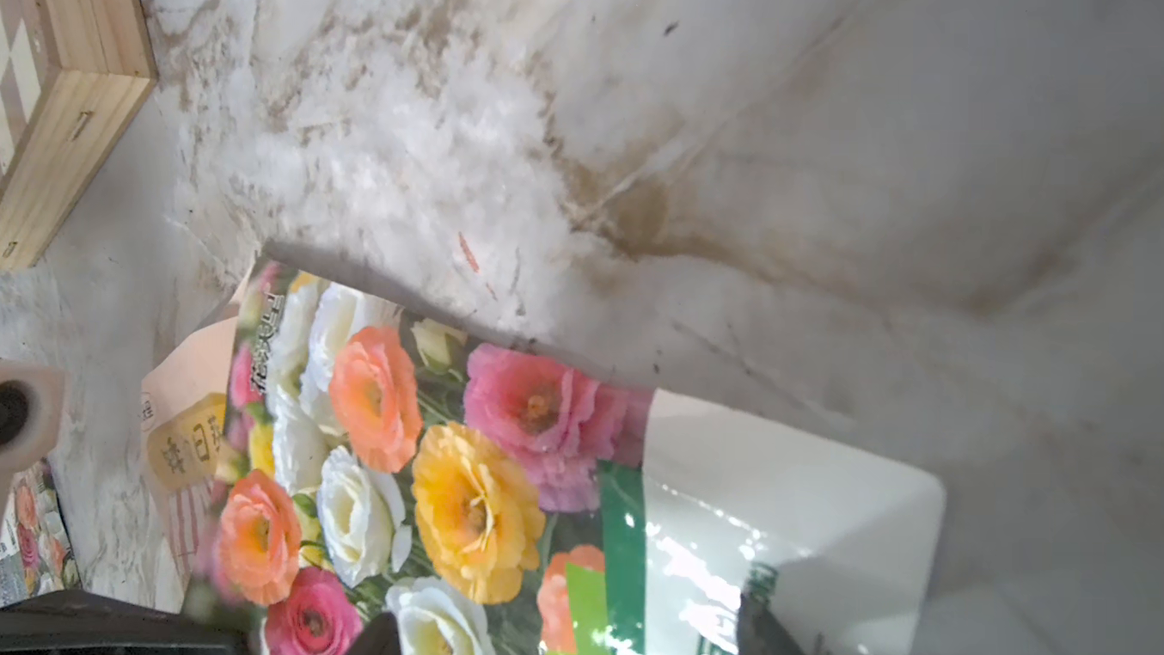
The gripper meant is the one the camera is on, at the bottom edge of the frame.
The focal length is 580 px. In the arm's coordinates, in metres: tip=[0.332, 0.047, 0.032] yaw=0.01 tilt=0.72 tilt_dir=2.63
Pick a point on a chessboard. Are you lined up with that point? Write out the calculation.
Chessboard: at (35, 59)
Spot straight below the gripper: (619, 600)
Offset right in the picture: about -0.212 m
Offset up in the picture: about 0.115 m
Picture right, in the arm's axes = (cos(yaw), sin(yaw)) = (cos(0.01), sin(0.01)) = (1.000, 0.010)
Picture up, in the arm's axes = (-sin(yaw), cos(yaw)) = (-0.010, 1.000)
Move = offset right * picture right + offset up * picture up = -0.212 * (1.000, 0.010) + 0.115 * (-0.010, 1.000) = (-0.213, 0.113) m
Goal = tip + move = (0.332, 0.047) + (-0.213, 0.113) = (0.119, 0.160) m
Distance to move = sqrt((-0.213)^2 + 0.113^2) = 0.241 m
Lined up (within 0.02 m)? 0.241 >= 0.02, so no
